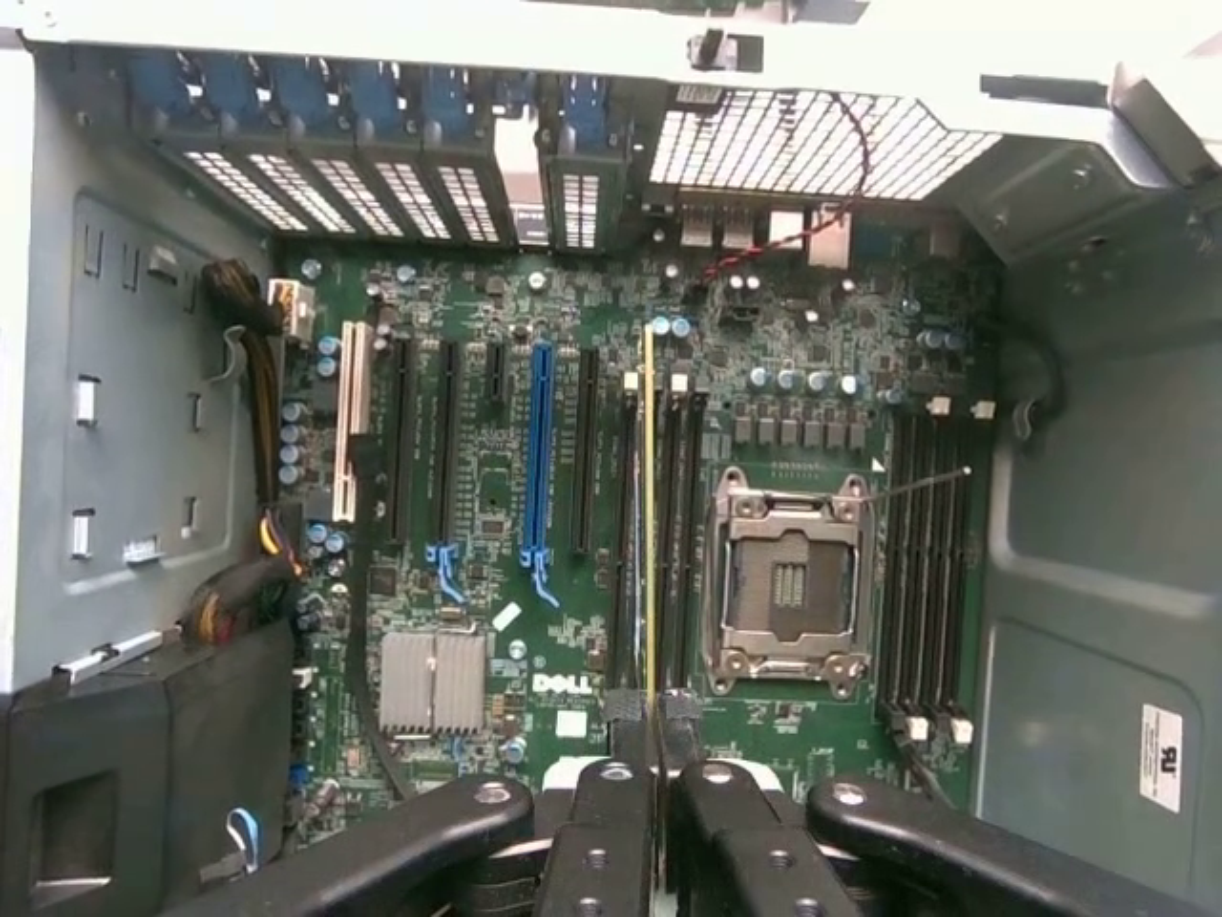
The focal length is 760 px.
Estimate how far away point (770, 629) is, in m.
0.339
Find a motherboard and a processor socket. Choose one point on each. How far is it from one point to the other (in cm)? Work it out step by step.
Motherboard: at (669, 472), depth ≈ 33.8 cm
Processor socket: at (787, 554), depth ≈ 33.9 cm
Difference in the image plane ≈ 6.5 cm
Depth difference = 33.9 - 33.8 = 0.1 cm
Straight-line distance = sqrt(difference in the image plane^2 + depth difference^2) = sqrt(6.5^2 + 0.1^2) = 6.5 cm
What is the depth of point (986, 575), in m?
0.344
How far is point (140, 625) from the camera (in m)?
0.245
